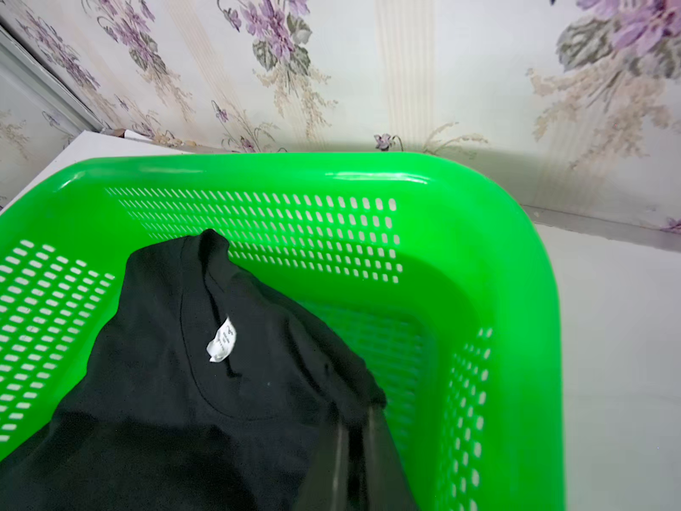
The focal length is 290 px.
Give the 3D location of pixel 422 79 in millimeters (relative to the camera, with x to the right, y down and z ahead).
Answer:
(59, -118, 203)

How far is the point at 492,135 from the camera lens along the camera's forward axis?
0.685 ft

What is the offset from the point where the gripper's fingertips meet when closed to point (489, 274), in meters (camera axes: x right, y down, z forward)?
(0.055, -0.043, 0.016)

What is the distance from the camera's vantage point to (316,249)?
0.627 ft

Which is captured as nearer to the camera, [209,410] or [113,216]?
[209,410]

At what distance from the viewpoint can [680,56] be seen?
0.442ft

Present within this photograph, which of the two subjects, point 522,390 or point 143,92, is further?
point 143,92

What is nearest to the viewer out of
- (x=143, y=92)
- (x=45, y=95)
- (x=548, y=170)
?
(x=548, y=170)

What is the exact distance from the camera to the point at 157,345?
0.703 ft

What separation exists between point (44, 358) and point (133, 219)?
12.4 centimetres

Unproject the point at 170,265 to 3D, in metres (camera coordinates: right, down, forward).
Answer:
(-0.136, 0.007, 0.233)

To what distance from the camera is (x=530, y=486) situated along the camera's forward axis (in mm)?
72

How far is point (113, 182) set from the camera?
0.728ft

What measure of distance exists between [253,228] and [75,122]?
1.931 feet

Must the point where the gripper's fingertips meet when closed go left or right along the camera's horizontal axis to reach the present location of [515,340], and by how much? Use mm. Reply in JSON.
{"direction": "right", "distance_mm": 53}

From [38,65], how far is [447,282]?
0.701 meters

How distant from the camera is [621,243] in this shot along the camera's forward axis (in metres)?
0.180

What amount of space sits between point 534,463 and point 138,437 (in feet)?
0.695

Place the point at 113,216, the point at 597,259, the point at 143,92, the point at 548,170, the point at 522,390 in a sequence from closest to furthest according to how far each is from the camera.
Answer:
the point at 522,390
the point at 597,259
the point at 548,170
the point at 113,216
the point at 143,92

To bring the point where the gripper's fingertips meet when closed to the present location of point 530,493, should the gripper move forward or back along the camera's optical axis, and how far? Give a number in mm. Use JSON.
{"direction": "back", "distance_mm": 24}

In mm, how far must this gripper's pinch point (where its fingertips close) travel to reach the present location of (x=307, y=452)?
67

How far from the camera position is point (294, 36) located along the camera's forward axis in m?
0.227

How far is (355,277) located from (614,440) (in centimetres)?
15.6

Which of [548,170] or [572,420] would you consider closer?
[572,420]

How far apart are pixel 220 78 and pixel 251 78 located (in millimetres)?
47

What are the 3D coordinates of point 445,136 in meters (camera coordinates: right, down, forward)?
(0.085, -0.089, 0.228)

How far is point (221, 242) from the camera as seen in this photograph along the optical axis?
215 millimetres
